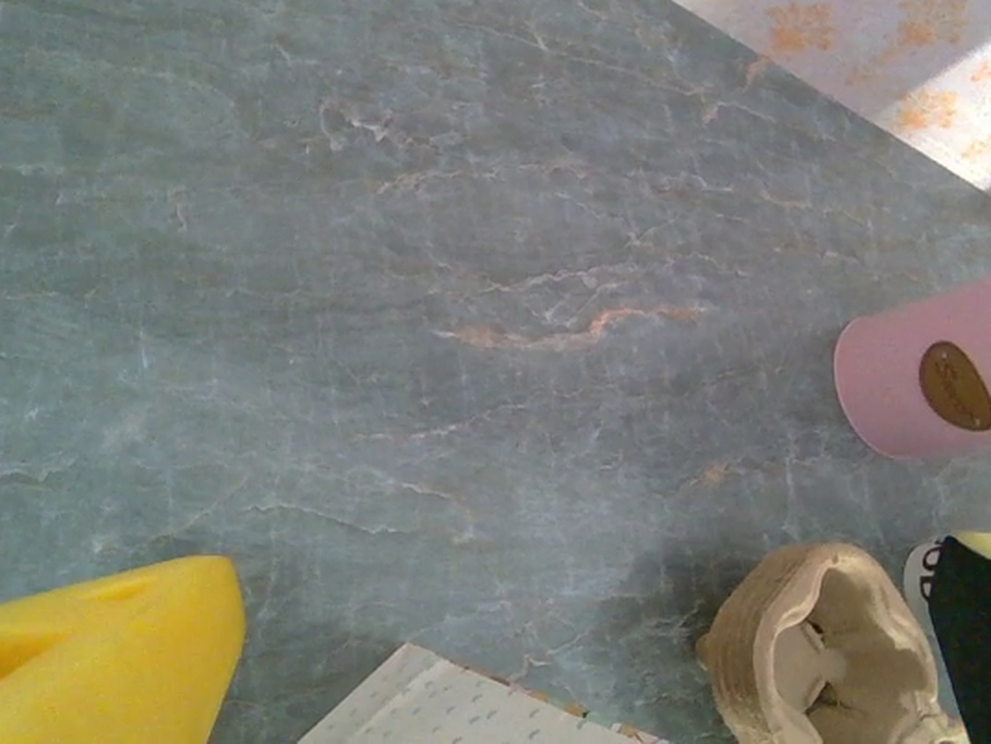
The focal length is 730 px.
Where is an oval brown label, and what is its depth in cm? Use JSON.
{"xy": [955, 388], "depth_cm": 43.0}
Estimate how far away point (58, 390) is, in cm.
29.1
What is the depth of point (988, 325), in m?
0.41
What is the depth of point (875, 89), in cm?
59.5
